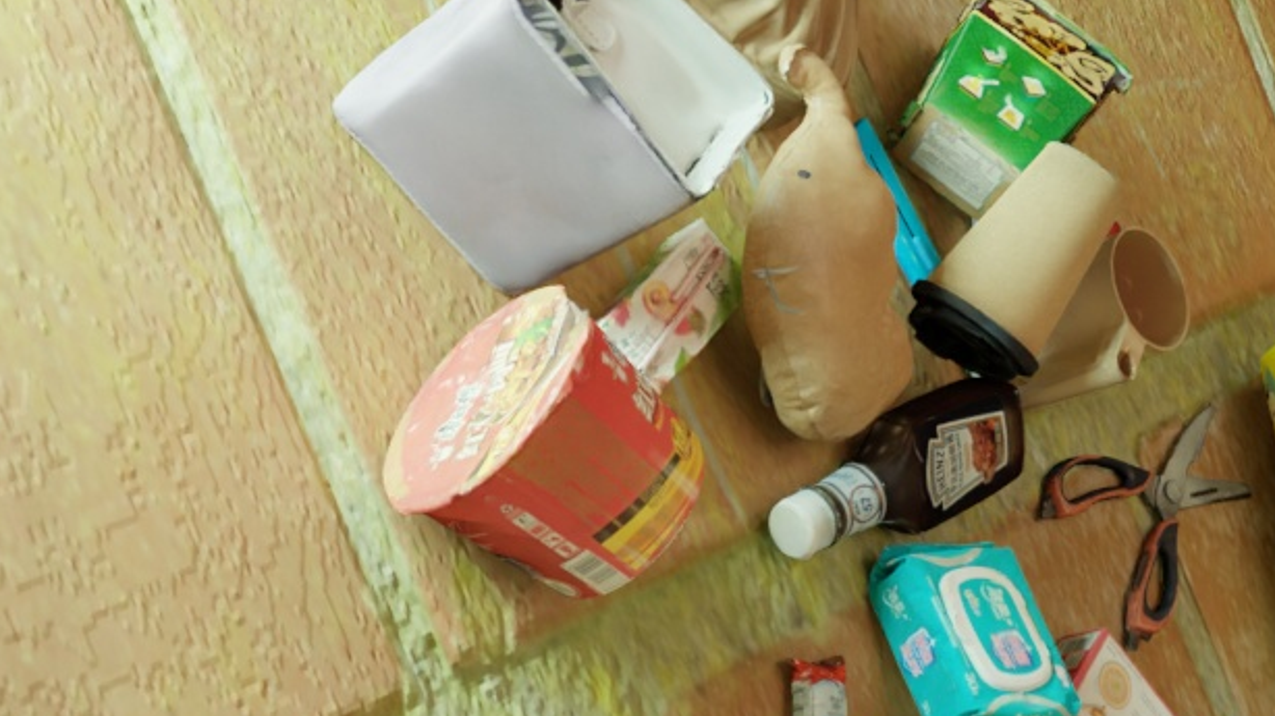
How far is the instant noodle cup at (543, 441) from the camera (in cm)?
96.2
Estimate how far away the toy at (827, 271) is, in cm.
109.8
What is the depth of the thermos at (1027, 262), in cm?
116.8
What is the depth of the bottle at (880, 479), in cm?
115.5
